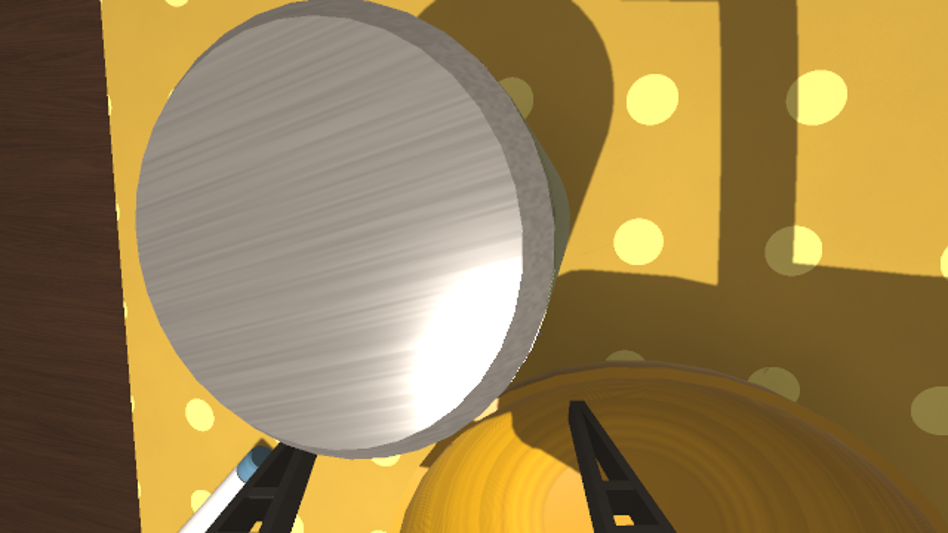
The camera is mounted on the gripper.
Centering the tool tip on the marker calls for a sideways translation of 10.8cm left.
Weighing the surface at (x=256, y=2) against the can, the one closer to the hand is the can.
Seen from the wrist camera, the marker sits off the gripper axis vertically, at 9.2cm down.
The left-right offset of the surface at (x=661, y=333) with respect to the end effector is 7.8cm right.
